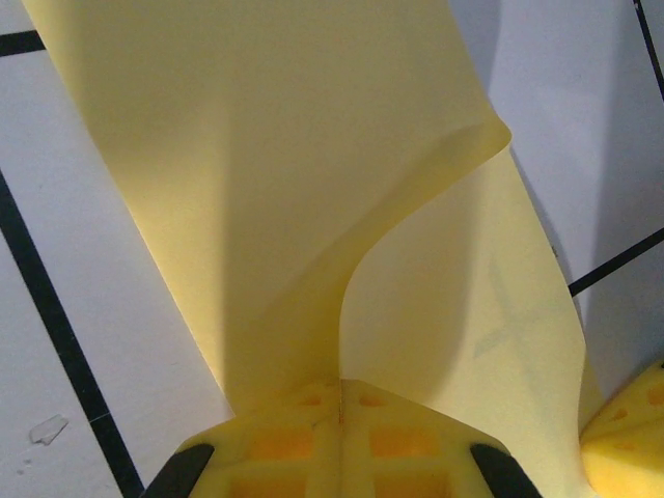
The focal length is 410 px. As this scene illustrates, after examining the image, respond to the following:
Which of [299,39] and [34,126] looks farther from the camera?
[299,39]

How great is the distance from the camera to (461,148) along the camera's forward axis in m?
0.11

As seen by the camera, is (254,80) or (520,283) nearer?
(254,80)

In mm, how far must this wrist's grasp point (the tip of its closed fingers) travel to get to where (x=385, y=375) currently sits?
15

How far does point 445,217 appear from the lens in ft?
0.36

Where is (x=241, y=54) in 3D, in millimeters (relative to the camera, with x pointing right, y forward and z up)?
(-20, 92, 45)

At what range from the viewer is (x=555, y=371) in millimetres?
120

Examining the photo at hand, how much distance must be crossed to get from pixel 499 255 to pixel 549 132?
0.04 metres

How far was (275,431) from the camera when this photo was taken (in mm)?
72

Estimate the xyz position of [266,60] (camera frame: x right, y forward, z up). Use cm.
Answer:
(-1.5, 9.4, 4.4)

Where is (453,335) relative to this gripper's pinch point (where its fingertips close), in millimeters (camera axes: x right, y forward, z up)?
(32, 15, 12)

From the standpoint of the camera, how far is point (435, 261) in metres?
0.11

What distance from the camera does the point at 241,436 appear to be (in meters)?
0.07

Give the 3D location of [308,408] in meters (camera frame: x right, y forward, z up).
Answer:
(-0.004, 0.077, -0.029)

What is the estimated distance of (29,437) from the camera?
0.07 metres

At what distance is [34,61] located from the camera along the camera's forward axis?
7.8cm

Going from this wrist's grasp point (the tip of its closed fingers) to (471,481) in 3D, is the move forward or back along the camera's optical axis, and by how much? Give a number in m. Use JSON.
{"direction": "back", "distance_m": 0.038}

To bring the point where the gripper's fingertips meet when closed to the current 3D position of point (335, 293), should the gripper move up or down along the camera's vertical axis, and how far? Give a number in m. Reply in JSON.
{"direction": "up", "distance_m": 0.024}

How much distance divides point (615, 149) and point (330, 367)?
12.1 centimetres

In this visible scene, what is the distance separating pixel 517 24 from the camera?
124 millimetres

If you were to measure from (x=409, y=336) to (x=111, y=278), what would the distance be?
2.75 inches

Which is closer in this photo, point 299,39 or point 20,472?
point 20,472

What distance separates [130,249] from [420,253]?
0.225 ft

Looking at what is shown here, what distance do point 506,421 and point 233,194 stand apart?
0.10 meters
